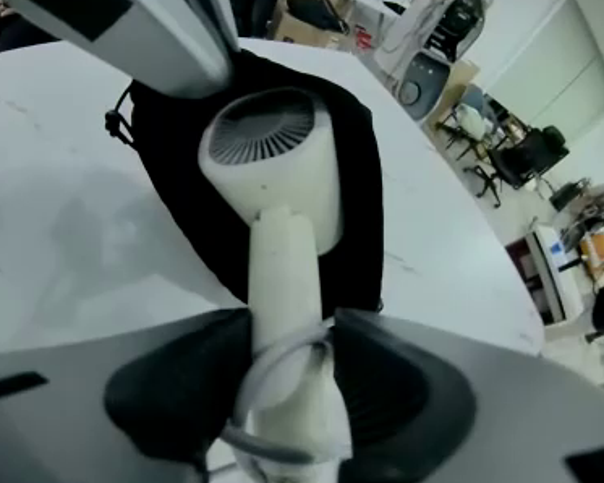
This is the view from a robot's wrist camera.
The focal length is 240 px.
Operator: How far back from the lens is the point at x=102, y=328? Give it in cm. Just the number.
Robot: 14
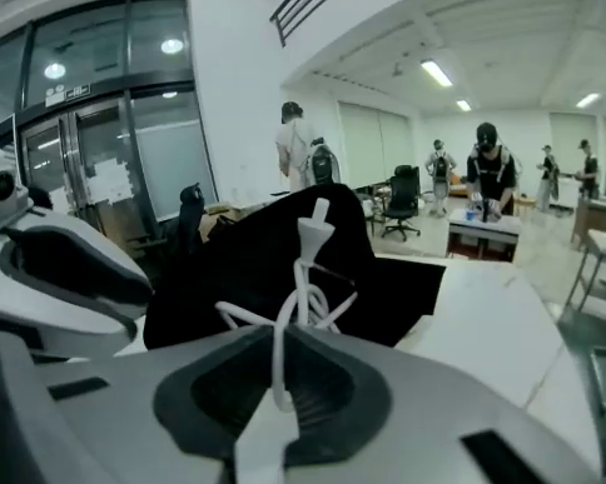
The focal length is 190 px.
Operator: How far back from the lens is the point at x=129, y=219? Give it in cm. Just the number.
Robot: 178
